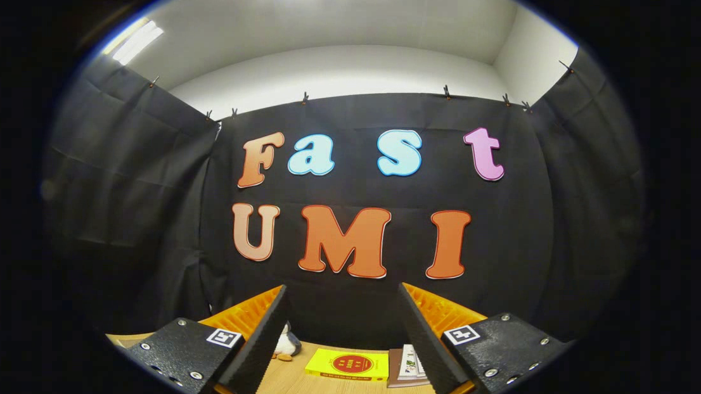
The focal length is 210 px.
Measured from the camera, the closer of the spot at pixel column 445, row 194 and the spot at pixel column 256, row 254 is the spot at pixel column 445, row 194.
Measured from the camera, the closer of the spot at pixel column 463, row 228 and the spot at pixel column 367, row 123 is the spot at pixel column 463, row 228.
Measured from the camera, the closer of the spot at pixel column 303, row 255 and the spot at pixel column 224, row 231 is the spot at pixel column 303, row 255.
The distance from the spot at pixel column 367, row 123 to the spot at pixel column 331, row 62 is 991 millimeters.
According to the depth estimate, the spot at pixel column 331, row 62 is 1330 millimeters from the camera.
